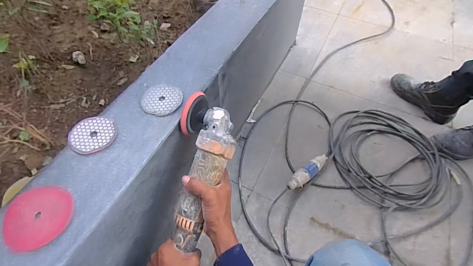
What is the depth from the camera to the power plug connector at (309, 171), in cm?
86.2
